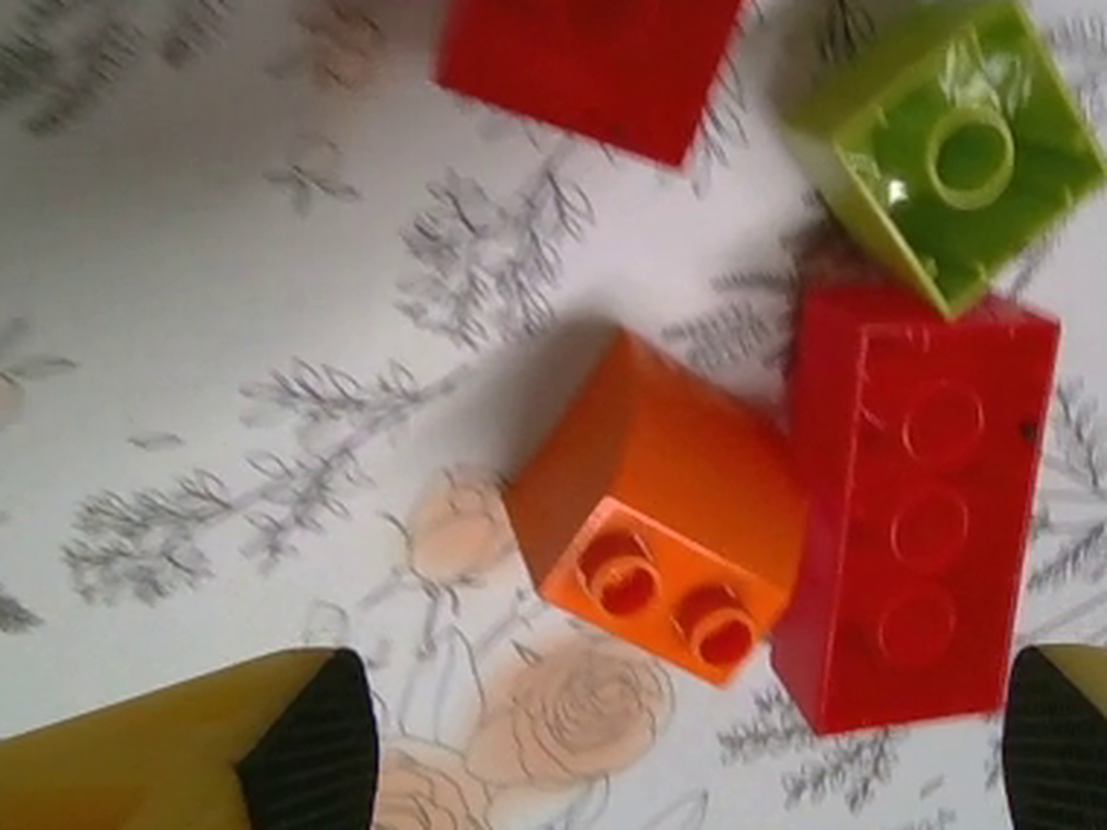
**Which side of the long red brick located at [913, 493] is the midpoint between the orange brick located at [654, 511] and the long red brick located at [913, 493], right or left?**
Left

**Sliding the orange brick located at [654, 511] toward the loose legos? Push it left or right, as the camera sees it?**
Right

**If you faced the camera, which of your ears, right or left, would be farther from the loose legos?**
Right

